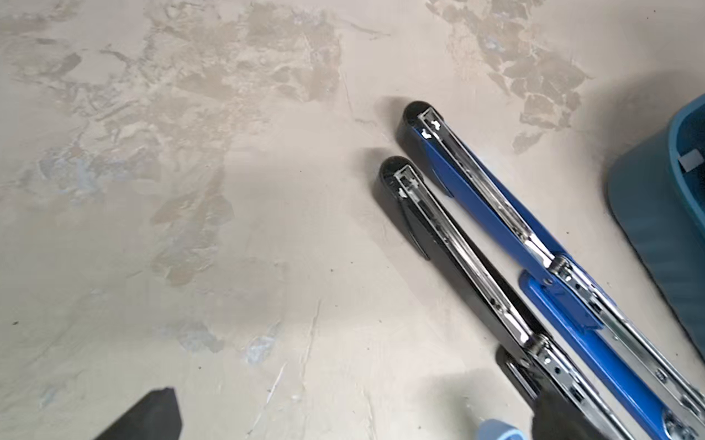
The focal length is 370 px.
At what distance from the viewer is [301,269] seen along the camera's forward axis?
241mm

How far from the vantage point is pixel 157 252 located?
227 millimetres

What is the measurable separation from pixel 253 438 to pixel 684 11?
0.551 meters

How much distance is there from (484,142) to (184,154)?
8.77 inches

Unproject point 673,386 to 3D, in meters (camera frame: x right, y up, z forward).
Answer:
(0.203, -0.098, 0.240)

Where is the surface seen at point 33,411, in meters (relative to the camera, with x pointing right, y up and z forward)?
(-0.165, -0.092, 0.196)

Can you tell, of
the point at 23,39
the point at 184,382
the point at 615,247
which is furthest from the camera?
the point at 615,247

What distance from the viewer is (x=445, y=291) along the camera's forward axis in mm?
256

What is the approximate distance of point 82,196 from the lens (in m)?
0.226

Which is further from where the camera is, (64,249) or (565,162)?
(565,162)

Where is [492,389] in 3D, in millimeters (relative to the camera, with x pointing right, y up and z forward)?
(90, -102, 246)

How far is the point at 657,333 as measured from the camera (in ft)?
0.922

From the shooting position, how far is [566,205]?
0.963 feet

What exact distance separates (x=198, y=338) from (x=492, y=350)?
0.610 ft

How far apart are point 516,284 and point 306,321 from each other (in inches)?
5.93

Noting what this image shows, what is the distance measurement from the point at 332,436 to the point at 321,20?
0.277 m

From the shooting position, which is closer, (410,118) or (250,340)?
(250,340)

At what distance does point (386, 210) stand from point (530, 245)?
99mm

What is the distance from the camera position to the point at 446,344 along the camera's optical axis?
0.247 meters

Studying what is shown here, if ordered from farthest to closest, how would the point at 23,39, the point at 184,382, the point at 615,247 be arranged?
the point at 615,247 → the point at 23,39 → the point at 184,382

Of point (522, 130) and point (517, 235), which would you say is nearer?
point (517, 235)

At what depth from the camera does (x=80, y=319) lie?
21.0 centimetres

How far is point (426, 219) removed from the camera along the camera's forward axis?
23.6 cm
